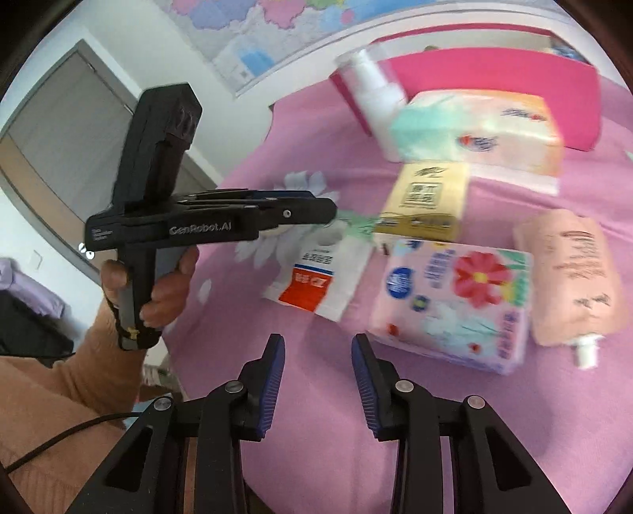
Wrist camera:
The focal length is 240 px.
Operator: Now find how far point (142, 176) is from the floral pack at (455, 305).
Robot: Approximately 17.1 cm.
Operator: Which of these is closer to the viewer: the floral pack at (455, 305) or point (266, 224)?
Robot: The floral pack at (455, 305).
Operator: How far back from the lens is point (405, 89)?
Robot: Approximately 16.9 cm.
Operator: What's farther from the viewpoint: point (142, 176) or point (144, 317)?
Robot: Point (144, 317).
Operator: Given 8 cm, is point (240, 355) nearer the camera than that? Answer yes or no.
Robot: No.
